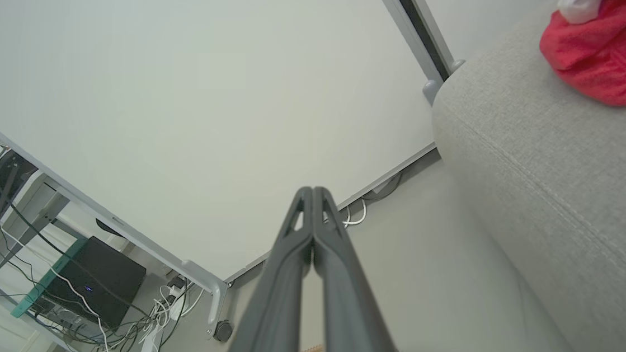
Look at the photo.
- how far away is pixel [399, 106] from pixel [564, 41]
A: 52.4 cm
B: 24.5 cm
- A
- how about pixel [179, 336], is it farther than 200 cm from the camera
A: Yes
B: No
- B
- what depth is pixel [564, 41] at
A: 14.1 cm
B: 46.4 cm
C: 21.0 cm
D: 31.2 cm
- C
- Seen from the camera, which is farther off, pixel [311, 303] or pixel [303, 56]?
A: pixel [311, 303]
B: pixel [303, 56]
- A
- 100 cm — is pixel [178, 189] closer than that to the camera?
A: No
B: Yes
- B
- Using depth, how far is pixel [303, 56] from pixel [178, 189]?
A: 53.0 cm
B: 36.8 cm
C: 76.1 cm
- A
